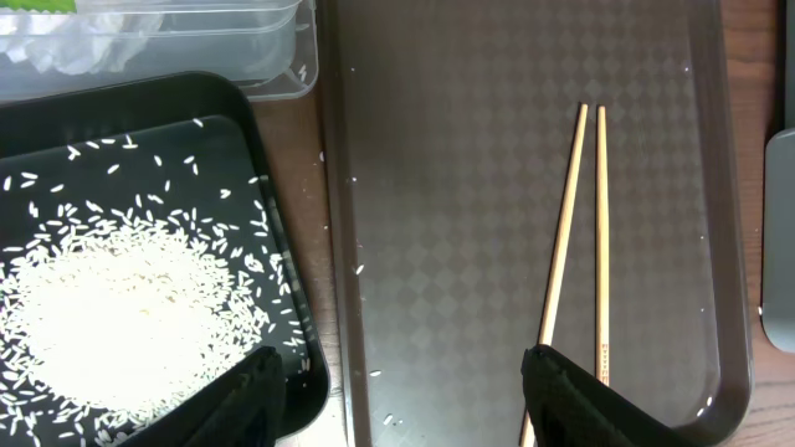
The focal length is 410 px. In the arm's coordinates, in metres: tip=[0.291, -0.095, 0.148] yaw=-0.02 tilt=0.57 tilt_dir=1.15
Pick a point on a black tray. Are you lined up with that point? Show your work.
Black tray: pixel (147, 109)
Spot straight below the gripper: (337, 294)
Offset right in the picture ≈ -0.103 m
Offset up in the picture ≈ 0.100 m
Picture right, in the arm's axes = (cos(yaw), sin(yaw)) = (cos(-0.02), sin(-0.02)) = (1.000, -0.020)
Picture up, in the arm's axes = (-sin(yaw), cos(yaw)) = (0.020, 1.000)
Move = offset right × picture right + offset up × picture up = -0.103 × (1.000, -0.020) + 0.100 × (0.020, 1.000) = (-0.101, 0.102) m
Target = tip + move = (0.291, -0.095) + (-0.101, 0.102) = (0.190, 0.007) m
Length of the move = √((-0.101)² + 0.102²) = 0.144 m
Lined up (within 0.02 m)? 0.144 ≥ 0.02, so no
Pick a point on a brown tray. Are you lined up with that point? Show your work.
Brown tray: pixel (460, 78)
Spot straight below the gripper: (337, 294)
Offset right in the picture ≈ 0.077 m
Offset up in the picture ≈ 0.142 m
Picture right, in the arm's axes = (cos(yaw), sin(yaw)) = (cos(-0.02), sin(-0.02)) = (1.000, -0.020)
Picture up, in the arm's axes = (-sin(yaw), cos(yaw)) = (0.020, 1.000)
Move = offset right × picture right + offset up × picture up = 0.077 × (1.000, -0.020) + 0.142 × (0.020, 1.000) = (0.080, 0.140) m
Target = tip + move = (0.291, -0.095) + (0.080, 0.140) = (0.371, 0.045) m
Length of the move = √(0.080² + 0.140²) = 0.161 m
Lined up (within 0.02 m)? 0.161 ≥ 0.02, so no
